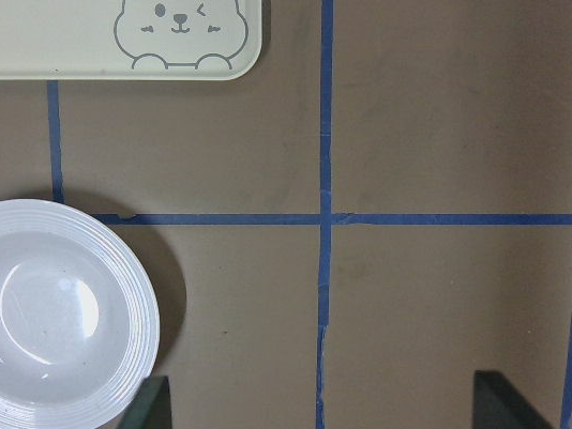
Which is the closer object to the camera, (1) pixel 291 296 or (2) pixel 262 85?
(2) pixel 262 85

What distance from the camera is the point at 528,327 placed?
473 millimetres

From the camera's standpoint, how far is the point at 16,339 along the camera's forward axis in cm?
47.2

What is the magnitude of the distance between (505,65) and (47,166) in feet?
1.374

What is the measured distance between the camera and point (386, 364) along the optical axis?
1.573 feet

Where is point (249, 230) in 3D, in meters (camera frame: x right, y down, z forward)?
(-0.034, 0.015, 0.458)

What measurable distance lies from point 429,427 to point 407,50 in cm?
35.9

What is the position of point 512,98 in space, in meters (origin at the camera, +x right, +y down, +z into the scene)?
(0.201, -0.103, 0.437)

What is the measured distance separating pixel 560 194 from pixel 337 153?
20.7 cm

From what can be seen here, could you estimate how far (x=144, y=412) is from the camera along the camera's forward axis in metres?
0.125

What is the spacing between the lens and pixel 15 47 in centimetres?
42.8

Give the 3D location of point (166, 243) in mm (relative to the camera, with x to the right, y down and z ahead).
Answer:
(-111, 27, 460)

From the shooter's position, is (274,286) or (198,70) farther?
(274,286)

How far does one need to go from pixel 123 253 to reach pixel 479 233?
12.61 inches

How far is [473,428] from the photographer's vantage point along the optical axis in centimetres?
15.0

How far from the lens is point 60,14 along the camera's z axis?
423mm

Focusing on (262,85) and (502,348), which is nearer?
(262,85)

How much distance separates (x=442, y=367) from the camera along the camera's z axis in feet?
1.574

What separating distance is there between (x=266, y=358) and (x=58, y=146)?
0.906ft

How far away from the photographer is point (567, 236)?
1.501 ft

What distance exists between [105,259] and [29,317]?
0.357 ft
